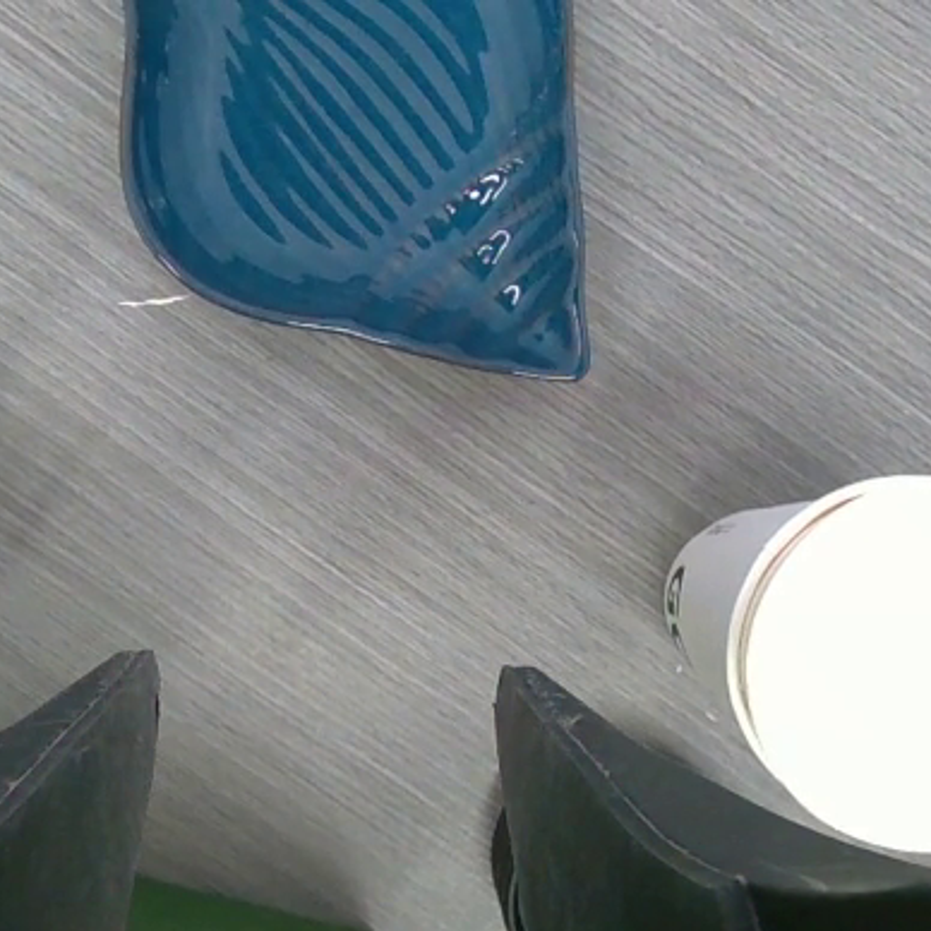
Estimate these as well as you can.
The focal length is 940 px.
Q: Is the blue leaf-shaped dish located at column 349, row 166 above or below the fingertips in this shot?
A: Above.
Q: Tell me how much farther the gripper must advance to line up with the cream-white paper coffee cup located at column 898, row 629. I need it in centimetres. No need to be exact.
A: 5 centimetres.
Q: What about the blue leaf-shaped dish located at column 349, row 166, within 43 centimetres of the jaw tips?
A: Yes.
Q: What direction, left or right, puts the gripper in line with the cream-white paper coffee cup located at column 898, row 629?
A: Right.
